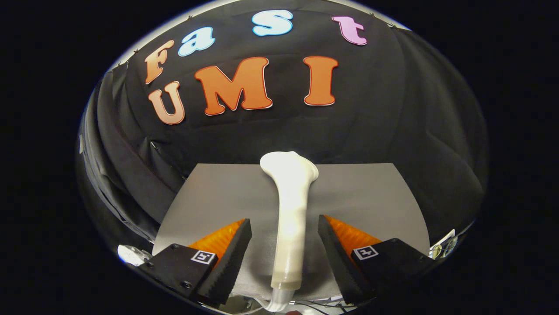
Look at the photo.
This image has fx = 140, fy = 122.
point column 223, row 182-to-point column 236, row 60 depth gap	204 mm.
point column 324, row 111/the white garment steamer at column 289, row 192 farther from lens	Point column 324, row 111.
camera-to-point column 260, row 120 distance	778 mm.
